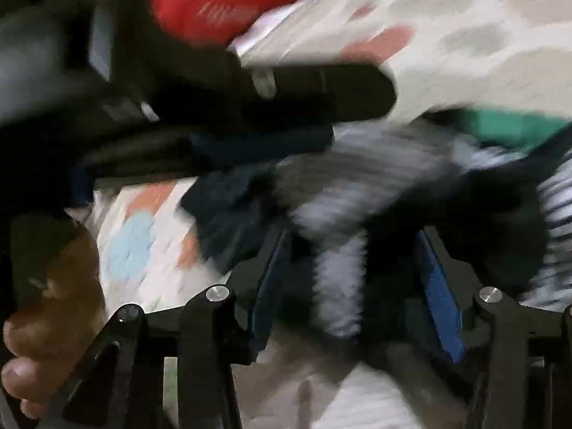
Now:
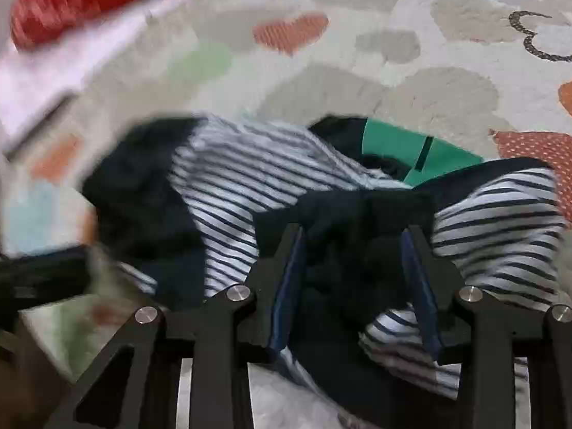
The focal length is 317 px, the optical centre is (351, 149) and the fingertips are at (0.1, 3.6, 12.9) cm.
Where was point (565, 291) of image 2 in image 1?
out of view
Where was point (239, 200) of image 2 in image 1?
[345, 202]
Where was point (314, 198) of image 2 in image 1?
[416, 188]
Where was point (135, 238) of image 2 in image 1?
[237, 250]
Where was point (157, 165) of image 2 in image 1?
[257, 179]
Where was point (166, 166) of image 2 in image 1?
[266, 179]
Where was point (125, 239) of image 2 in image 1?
[227, 252]
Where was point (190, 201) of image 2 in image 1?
[292, 210]
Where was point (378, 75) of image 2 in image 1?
[470, 69]
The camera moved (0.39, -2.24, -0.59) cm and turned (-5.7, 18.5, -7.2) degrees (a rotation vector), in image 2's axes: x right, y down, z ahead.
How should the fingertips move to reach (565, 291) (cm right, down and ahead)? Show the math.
Same point in image 1: out of view, so can't triangulate
Depth ~ 13.9 cm
Right of the camera ~ 12.5 cm
Down from the camera ~ 8.2 cm
From the fingertips = (right, down, depth) - fingertips = (12.5, 8.2, 13.9) - (0.1, 3.6, 12.9) = (12.4, 4.6, 1.0) cm
If I closed now, would that point be between the fingertips? no
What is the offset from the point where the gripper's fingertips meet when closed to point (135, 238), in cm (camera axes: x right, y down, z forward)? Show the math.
Same point in image 1: (237, 250)
Lens distortion: too large to triangulate
Depth ~ 15.6 cm
Right of the camera ~ -13.2 cm
Down from the camera ~ 5.4 cm
From the fingertips = (right, down, depth) - fingertips = (-13.2, 5.4, 15.6) - (0.1, 3.6, 12.9) = (-13.3, 1.8, 2.7) cm
If I closed now, would that point be between the fingertips? no
